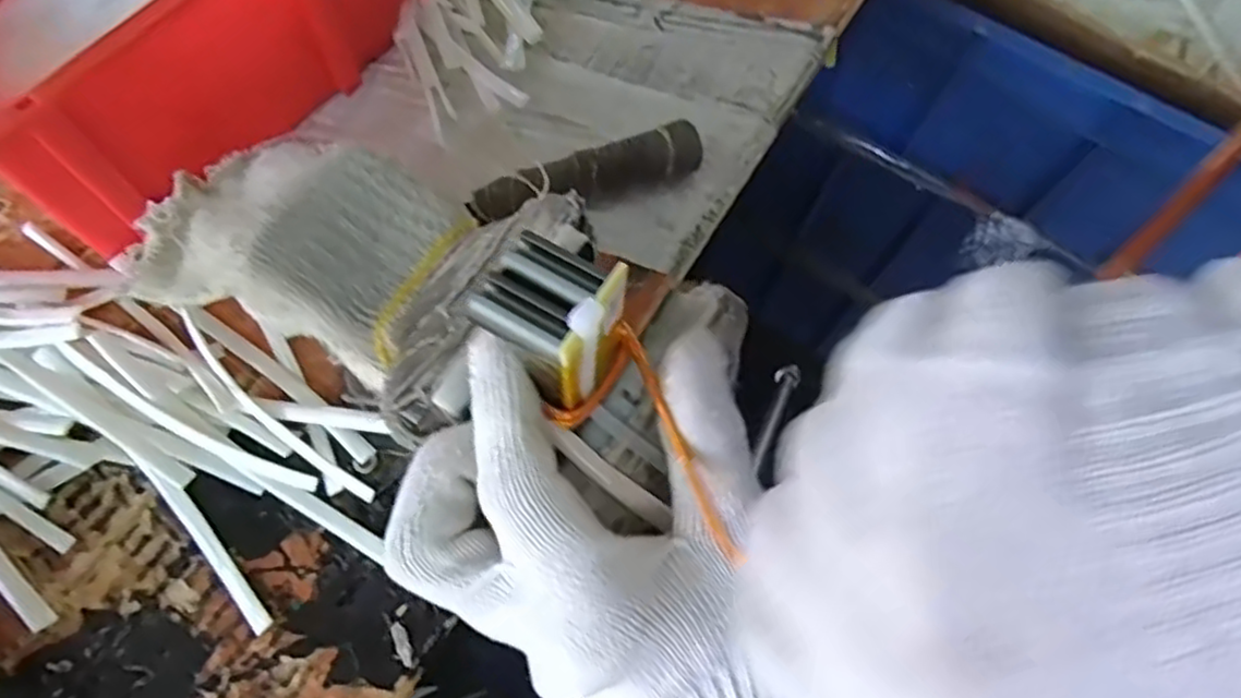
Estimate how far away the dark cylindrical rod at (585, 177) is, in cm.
41.3
